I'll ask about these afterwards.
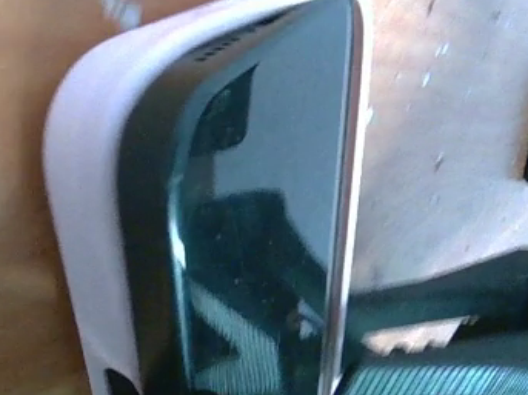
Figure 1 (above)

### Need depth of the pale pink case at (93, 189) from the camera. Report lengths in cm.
7.1 centimeters

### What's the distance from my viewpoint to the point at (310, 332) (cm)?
13.0 centimeters

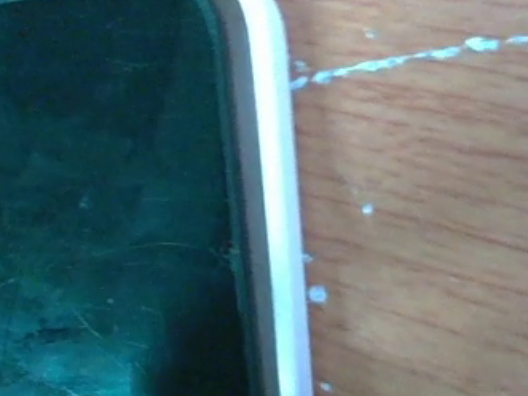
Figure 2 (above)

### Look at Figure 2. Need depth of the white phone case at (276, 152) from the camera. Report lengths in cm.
10.3 centimeters

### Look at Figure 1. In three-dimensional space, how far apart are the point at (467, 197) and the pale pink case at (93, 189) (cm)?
25.2 centimeters

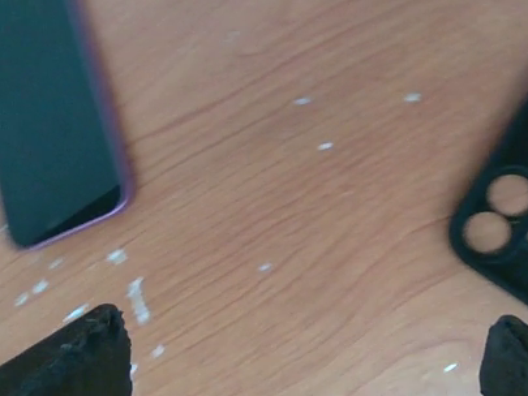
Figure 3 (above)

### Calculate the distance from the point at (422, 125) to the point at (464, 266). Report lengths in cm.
6.0 centimeters

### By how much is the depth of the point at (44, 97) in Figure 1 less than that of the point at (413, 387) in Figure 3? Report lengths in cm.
13.5 centimeters

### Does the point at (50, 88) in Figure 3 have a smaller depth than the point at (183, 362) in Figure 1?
nope

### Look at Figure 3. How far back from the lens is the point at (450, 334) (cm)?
20.4 centimeters

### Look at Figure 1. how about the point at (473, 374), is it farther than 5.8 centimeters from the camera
yep

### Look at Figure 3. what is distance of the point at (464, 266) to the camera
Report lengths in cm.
20.2 centimeters

